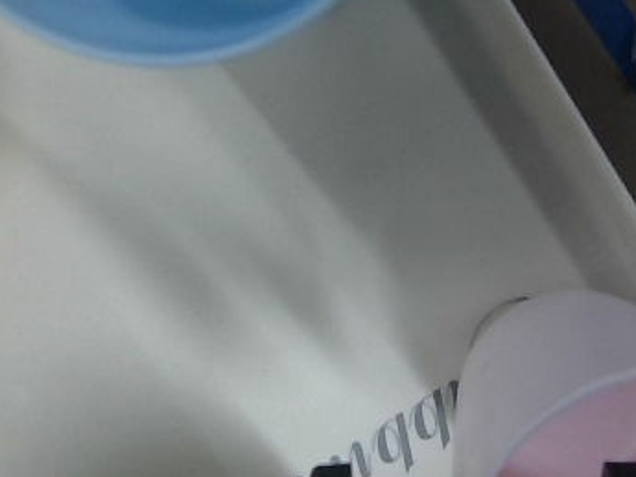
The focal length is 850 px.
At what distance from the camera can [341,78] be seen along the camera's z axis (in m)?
0.204

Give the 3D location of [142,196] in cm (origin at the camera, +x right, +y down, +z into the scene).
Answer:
(-4.2, -1.0, 21.3)

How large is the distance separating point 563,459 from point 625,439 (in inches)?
0.67

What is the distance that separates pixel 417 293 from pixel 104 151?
0.274 feet

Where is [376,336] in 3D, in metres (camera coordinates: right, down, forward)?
(0.015, 0.025, 0.218)

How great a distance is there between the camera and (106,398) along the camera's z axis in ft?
0.736

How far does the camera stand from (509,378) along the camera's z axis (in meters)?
0.164

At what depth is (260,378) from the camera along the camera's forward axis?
22.1cm

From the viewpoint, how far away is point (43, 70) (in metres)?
0.207

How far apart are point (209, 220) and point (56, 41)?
93mm

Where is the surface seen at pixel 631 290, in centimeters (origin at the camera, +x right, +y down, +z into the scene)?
(7.9, 1.3, 21.0)

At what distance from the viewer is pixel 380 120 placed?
20.6 centimetres

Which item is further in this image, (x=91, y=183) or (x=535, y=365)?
(x=91, y=183)

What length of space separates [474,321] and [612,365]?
0.077m

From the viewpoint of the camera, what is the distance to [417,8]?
0.200m

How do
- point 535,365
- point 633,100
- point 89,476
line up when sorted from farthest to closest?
point 89,476 > point 633,100 > point 535,365

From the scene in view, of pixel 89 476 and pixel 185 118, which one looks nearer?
pixel 185 118

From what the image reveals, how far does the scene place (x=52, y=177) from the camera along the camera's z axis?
8.38 inches

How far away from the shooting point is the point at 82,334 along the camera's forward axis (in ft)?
0.725

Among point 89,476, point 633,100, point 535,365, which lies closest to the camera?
point 535,365

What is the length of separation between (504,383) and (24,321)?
0.122 metres

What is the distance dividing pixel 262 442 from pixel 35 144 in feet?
0.304
